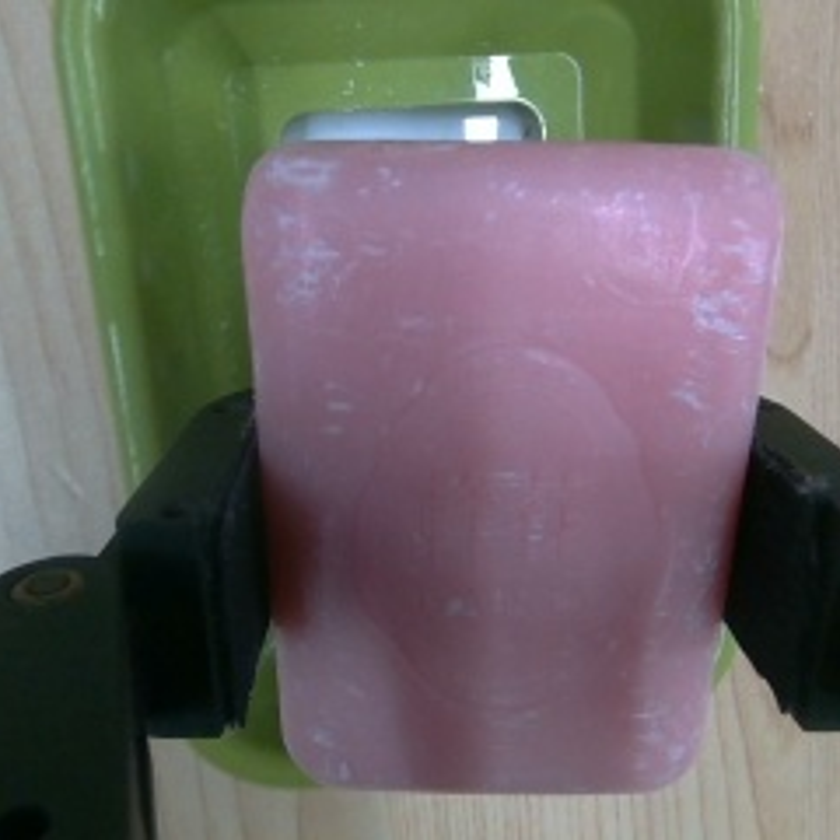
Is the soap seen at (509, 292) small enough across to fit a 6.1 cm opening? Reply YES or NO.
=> YES.
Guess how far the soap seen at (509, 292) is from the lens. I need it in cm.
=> The depth is 6 cm.
